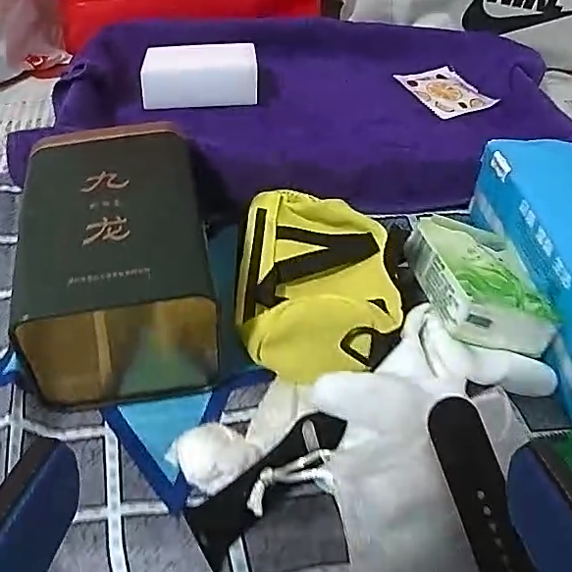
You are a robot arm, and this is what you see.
1. The white sponge block located at (175,73): how long?
close to 8 cm
